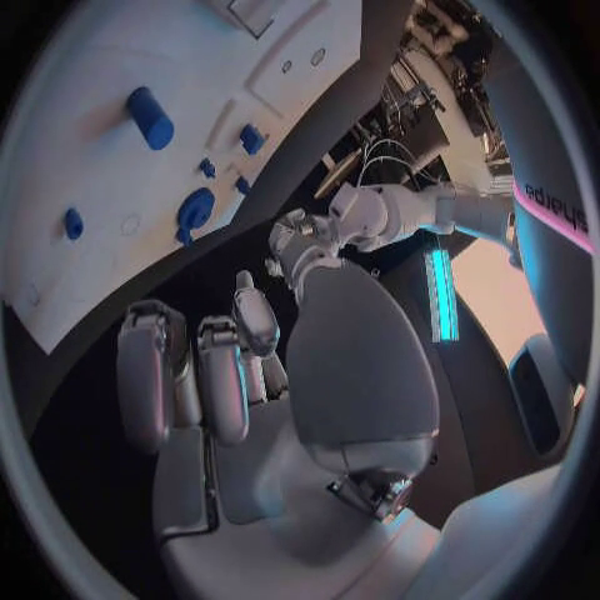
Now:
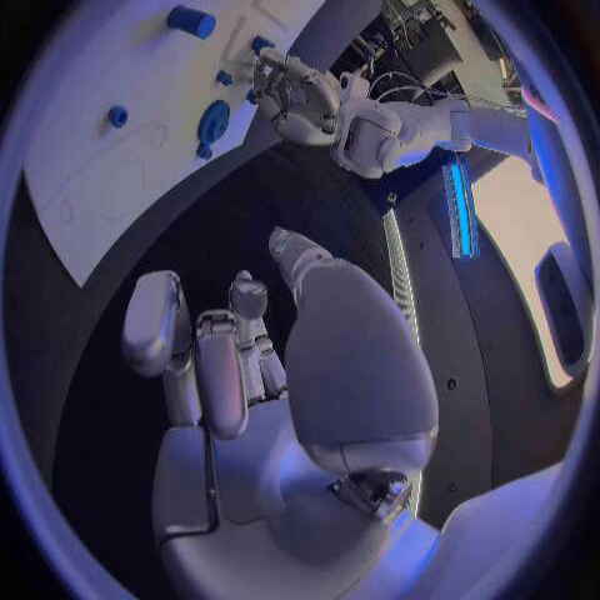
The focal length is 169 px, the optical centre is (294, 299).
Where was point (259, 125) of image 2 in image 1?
[247, 208]
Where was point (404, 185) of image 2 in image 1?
[387, 262]
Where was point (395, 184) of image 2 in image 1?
[379, 260]
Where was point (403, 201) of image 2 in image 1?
[385, 276]
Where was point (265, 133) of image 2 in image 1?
[254, 214]
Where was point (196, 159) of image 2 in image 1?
[175, 242]
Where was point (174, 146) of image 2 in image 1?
[149, 233]
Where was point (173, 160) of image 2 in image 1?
[148, 245]
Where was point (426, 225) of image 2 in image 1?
[408, 301]
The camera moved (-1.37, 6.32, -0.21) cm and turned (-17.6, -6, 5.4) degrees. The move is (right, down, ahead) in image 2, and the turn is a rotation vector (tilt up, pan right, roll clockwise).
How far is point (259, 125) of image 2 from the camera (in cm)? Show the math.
In image 1: (247, 208)
Lens distortion: too large to triangulate
Estimated depth ≈ 35.1 cm
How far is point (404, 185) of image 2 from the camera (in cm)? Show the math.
In image 1: (387, 262)
Lens distortion: too large to triangulate
Estimated depth ≈ 231.4 cm
